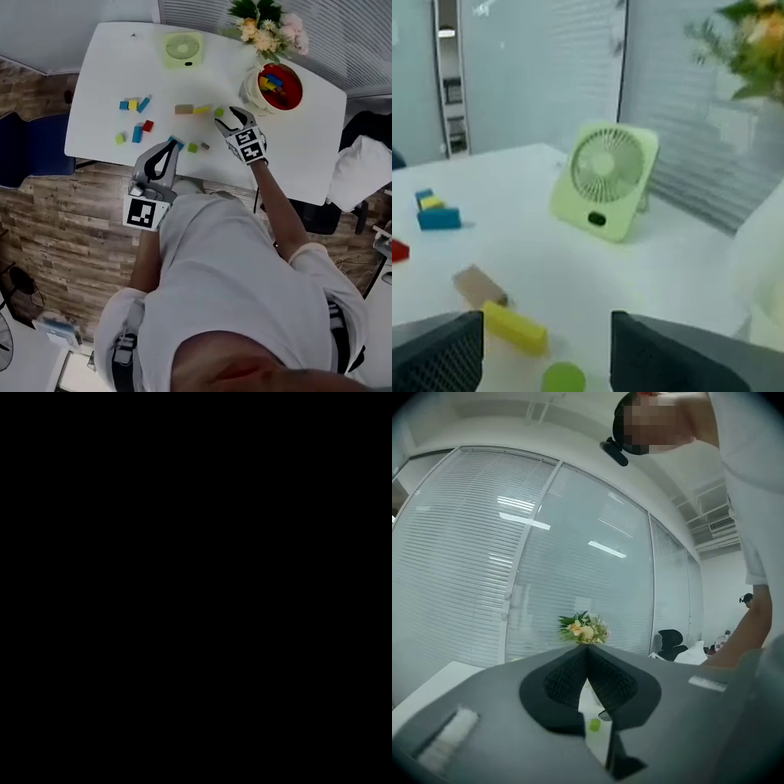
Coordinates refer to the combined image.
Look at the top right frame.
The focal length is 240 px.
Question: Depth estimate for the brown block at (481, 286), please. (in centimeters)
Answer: The brown block at (481, 286) sits about 22.3 centimeters away.

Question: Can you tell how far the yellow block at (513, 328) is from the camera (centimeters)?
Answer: Roughly 17.7 centimeters.

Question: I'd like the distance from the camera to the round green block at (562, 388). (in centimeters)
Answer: Somewhere near 14.1 centimeters.

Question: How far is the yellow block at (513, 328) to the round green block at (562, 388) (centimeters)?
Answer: It comes to 6.2 centimeters.

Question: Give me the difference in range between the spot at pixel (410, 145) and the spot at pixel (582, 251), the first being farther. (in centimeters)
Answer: Roughly 146.3 centimeters.

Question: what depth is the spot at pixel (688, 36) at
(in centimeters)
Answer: Around 35.9 centimeters.

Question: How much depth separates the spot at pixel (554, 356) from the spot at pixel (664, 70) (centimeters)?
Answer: 22.4 centimeters, approximately.

